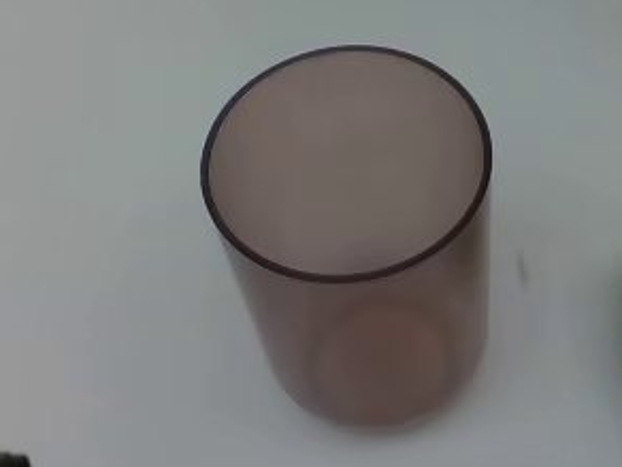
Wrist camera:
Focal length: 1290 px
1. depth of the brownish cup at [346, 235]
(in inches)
16 in
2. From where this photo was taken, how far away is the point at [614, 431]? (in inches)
15 in
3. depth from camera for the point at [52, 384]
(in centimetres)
41 cm
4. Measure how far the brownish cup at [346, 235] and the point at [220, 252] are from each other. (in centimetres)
5 cm
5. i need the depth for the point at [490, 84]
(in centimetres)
45 cm
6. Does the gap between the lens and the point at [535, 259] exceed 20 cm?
Yes
